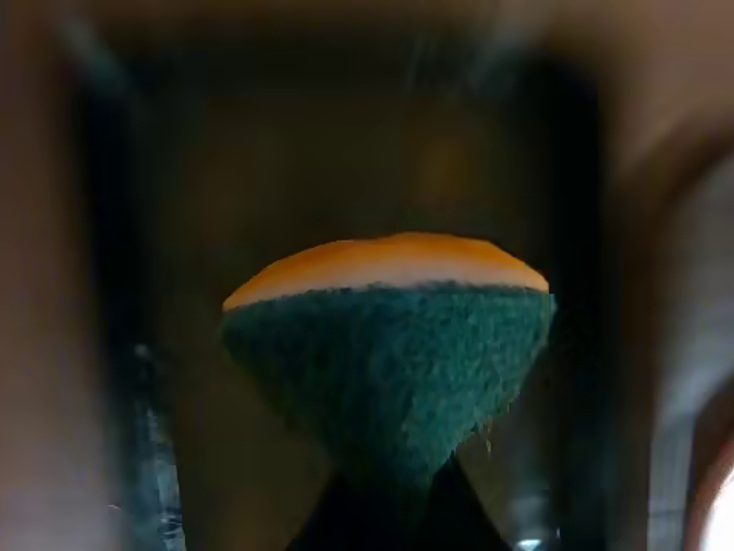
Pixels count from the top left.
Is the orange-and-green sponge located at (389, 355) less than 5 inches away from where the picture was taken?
Yes
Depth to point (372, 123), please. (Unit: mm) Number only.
226
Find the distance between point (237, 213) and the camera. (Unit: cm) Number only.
22
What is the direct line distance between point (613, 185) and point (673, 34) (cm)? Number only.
8
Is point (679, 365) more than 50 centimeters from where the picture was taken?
No
